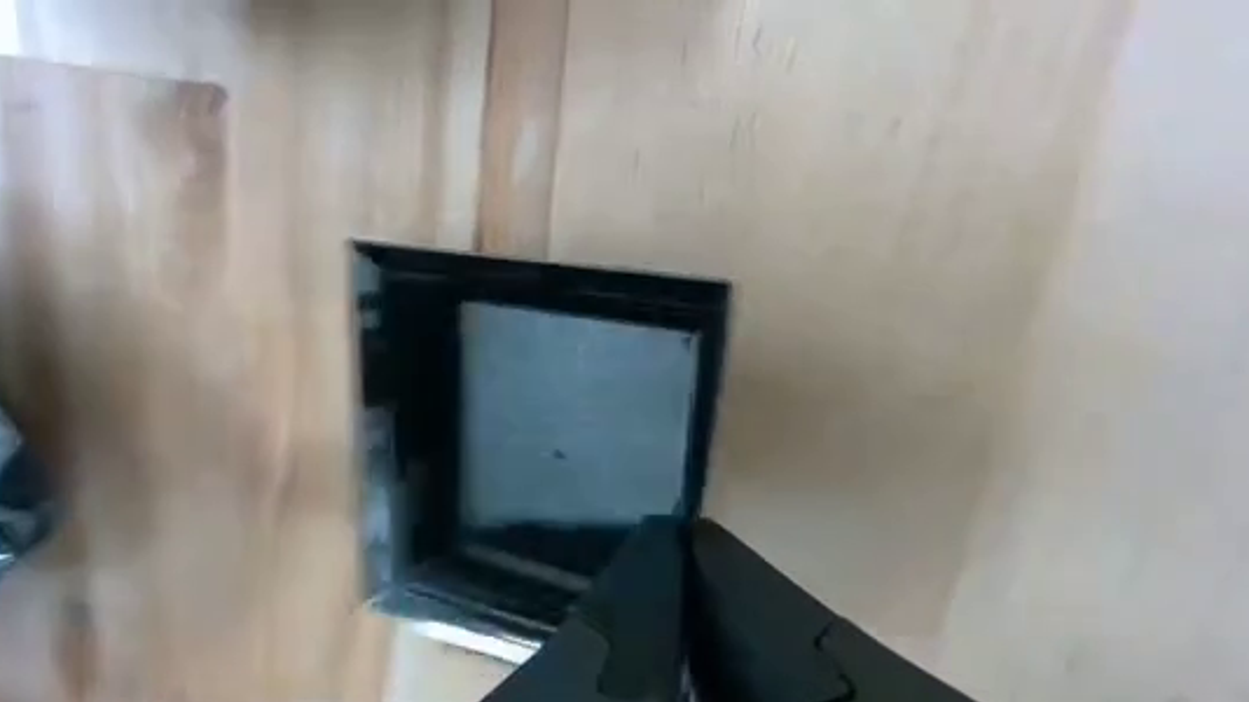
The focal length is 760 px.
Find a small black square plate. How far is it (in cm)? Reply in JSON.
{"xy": [539, 363], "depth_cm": 13.1}
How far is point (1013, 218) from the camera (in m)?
0.115
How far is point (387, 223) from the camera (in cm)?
12.8
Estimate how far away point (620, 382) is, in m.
0.129
